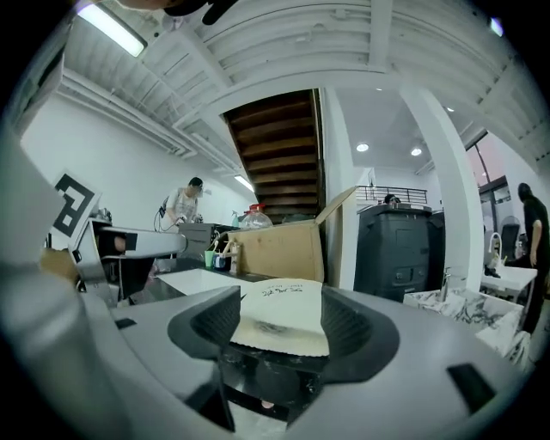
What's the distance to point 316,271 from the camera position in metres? About 0.6 m.
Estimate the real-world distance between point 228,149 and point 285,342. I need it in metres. Close to 2.8 m.
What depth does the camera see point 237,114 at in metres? Maybe 1.5 m.
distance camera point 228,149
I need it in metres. Roughly 2.3 m.
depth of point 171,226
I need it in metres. About 1.4 m from the camera.
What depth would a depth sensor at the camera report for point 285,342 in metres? Its depth is about 0.2 m.
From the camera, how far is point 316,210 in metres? It's about 2.6 m away.
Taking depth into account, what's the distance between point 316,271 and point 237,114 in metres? approx 2.2 m
